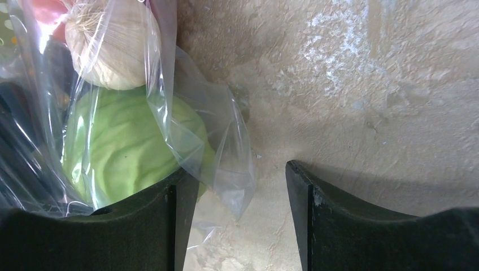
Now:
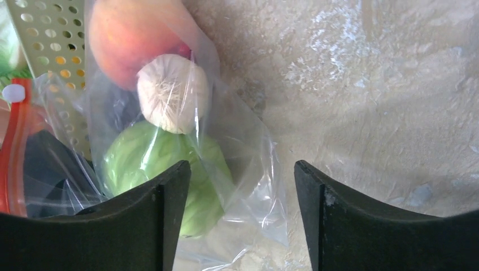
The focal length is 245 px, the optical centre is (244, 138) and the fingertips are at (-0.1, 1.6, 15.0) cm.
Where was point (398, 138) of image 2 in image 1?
[396, 171]
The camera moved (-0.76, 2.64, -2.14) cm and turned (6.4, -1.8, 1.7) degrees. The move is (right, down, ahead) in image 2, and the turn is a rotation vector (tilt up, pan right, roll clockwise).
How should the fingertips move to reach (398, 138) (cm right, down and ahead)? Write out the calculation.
Match in image 1: (396, 171)
Lens distortion: small
With the camera's turn undone = (396, 171) rotated by (-6.4, 1.8, -1.7) degrees = (412, 196)
Shift in y = 196 − 138 = 58 px
Pixels from centre = 196 − 138 = 58 px
Depth = (focal length × move down − pixels from centre × move ahead) / shift = (245 × 2.64 − 58 × (-2.14)) / 58 = (646.8 − (-124.12)) / 58 = 770.92 / 58 = 13.3 cm
Right of the camera = (x − centre x) × depth / focal length = (398 − 244) × 13.3 / 245 = 8.4 cm
Down from the camera = (y − centre y) × depth / focal length = (138 − 138) × 13.3 / 245 = 0.0 cm
Offset = (right, down, depth) − fingertips = (8.4, 0.0, 13.3) − (-0.1, 1.6, 15.0) = (8.5, -1.6, -1.7) cm
Between the fingers? no
